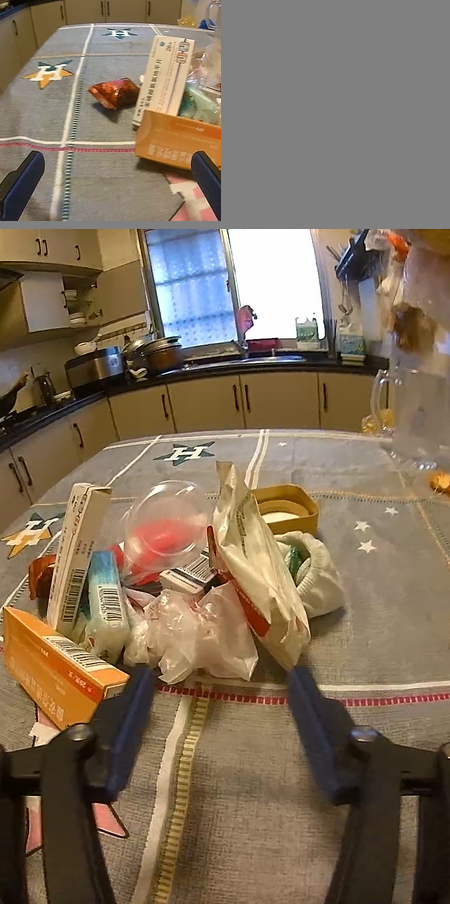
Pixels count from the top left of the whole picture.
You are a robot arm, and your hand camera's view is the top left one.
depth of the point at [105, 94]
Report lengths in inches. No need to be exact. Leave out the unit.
9
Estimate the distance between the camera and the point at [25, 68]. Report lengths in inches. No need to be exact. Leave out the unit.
13
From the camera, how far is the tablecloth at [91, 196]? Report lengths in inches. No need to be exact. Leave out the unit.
6
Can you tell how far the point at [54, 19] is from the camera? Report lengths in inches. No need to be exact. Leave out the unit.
55
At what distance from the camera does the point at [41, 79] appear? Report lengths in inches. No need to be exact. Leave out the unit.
12
